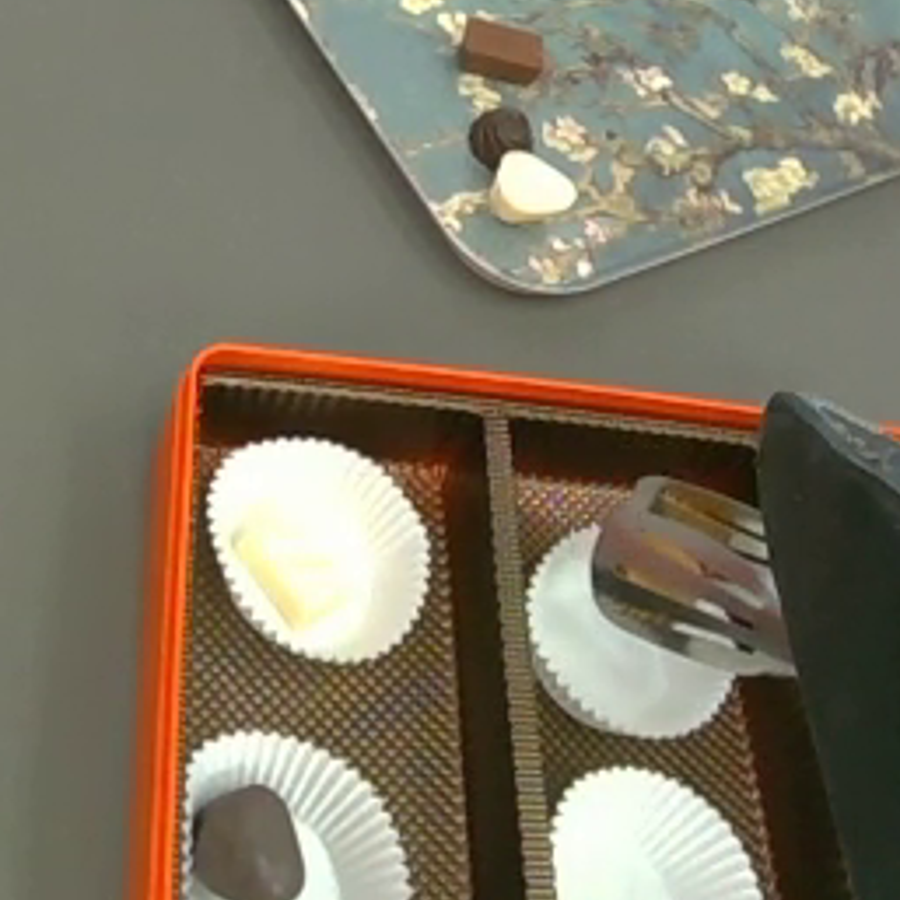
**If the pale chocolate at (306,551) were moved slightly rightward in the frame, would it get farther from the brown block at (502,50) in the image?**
no

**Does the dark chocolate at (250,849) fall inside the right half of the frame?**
no

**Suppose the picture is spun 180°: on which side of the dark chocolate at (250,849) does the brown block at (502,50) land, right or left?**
left

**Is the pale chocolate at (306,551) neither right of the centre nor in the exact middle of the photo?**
yes

